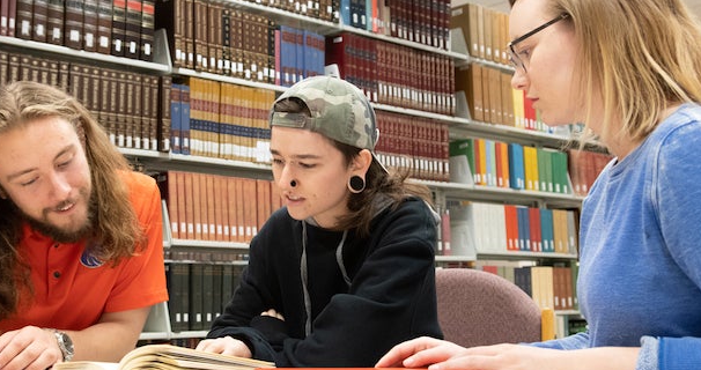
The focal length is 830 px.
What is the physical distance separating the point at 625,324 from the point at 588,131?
1.05 feet

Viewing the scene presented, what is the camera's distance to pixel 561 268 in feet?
18.0

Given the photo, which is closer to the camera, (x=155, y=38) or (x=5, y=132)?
(x=5, y=132)

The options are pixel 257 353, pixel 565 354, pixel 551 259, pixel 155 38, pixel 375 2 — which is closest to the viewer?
pixel 565 354

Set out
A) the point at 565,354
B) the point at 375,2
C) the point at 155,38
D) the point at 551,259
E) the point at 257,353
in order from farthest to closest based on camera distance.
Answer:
the point at 551,259 > the point at 375,2 > the point at 155,38 > the point at 257,353 > the point at 565,354

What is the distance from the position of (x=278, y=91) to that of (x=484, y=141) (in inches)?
60.6

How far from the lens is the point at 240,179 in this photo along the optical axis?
12.8ft

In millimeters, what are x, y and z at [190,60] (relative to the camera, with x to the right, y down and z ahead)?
(-724, -561, 3762)

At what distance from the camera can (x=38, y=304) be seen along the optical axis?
69.7 inches

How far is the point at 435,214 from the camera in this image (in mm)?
1748

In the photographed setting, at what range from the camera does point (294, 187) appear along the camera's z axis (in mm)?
1671

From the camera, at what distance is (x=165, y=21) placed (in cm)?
376

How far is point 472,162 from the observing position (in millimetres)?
5031

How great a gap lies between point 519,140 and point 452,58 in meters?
0.97

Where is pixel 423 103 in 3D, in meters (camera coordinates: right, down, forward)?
(0.42, -0.47, 4.79)

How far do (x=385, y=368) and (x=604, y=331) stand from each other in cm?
29

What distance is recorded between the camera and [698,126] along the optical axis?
37.9 inches

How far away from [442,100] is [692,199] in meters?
4.01

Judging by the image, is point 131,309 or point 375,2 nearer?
point 131,309

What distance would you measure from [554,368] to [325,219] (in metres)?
0.86

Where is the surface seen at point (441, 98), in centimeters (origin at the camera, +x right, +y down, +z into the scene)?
(53, -50, 491)

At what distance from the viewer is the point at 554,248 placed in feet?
18.0

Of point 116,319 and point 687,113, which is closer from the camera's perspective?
point 687,113
